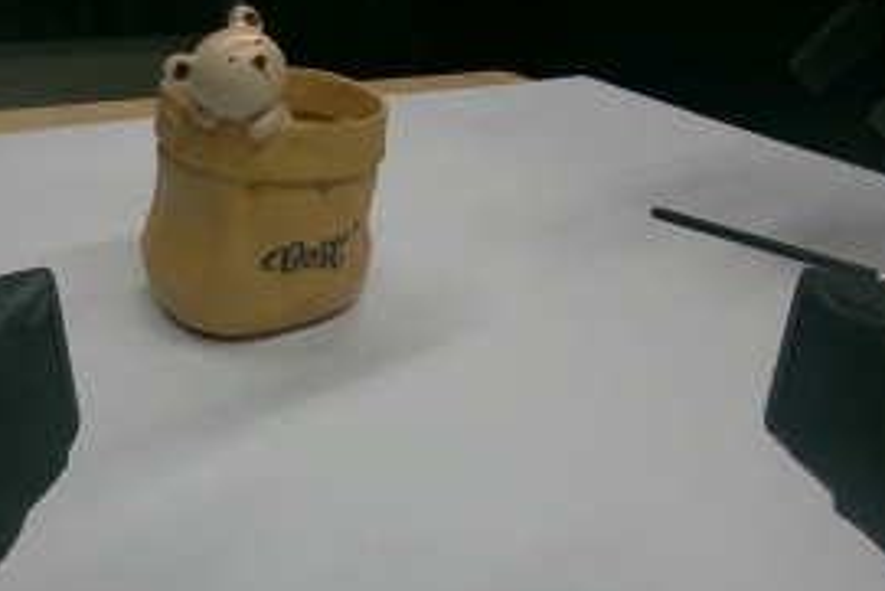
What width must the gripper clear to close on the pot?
0.073 m.
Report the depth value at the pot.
0.222 m.
